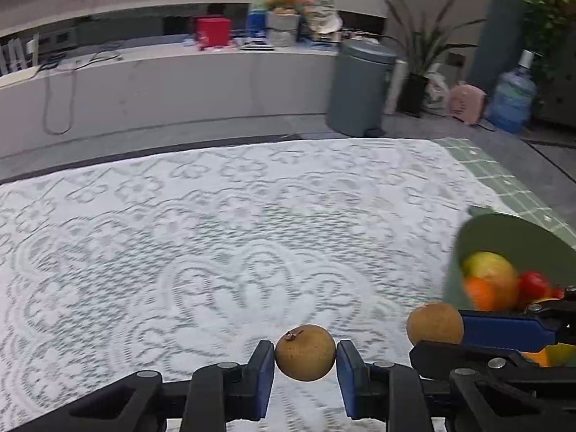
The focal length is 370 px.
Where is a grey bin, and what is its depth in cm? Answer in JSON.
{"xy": [363, 70], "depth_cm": 133.7}
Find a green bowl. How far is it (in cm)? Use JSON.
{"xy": [523, 242], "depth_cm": 35.0}
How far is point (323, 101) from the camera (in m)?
1.608
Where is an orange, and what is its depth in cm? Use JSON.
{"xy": [482, 291], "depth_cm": 28.6}
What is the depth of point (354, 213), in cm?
43.6
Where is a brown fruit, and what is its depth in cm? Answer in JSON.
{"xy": [306, 350], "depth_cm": 14.6}
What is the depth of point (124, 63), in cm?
112.6
